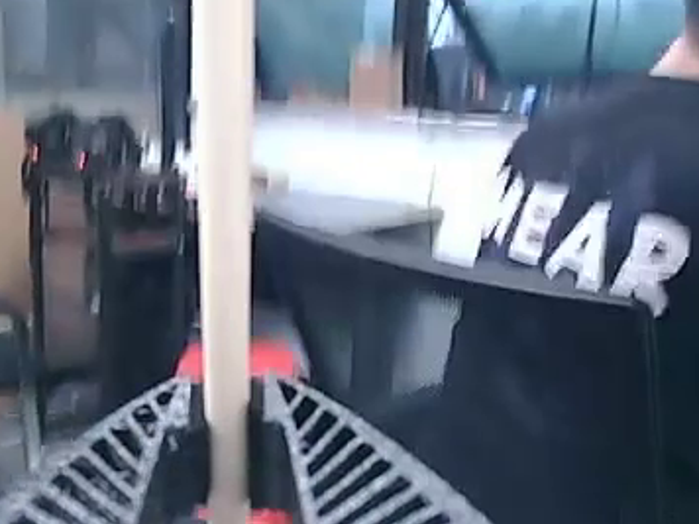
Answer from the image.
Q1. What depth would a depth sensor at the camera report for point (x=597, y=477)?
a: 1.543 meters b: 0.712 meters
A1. b

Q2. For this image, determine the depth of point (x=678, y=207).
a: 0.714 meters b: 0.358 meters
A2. a

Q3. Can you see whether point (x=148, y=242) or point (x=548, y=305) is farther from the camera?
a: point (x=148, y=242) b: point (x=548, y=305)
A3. a

